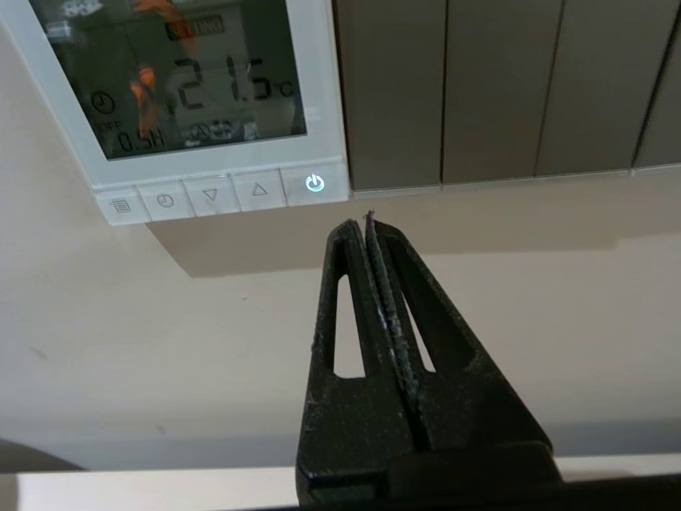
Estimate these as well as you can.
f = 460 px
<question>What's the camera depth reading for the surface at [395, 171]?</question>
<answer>13.7 cm.</answer>
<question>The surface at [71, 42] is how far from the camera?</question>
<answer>10.9 cm.</answer>
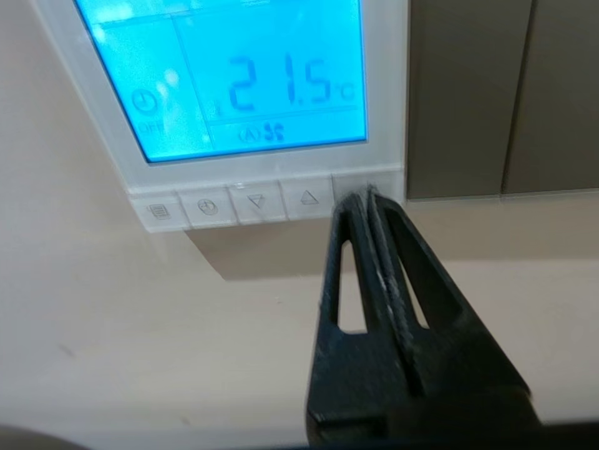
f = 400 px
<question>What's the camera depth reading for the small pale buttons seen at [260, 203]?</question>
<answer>11.7 cm.</answer>
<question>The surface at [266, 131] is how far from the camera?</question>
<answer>10.3 cm.</answer>
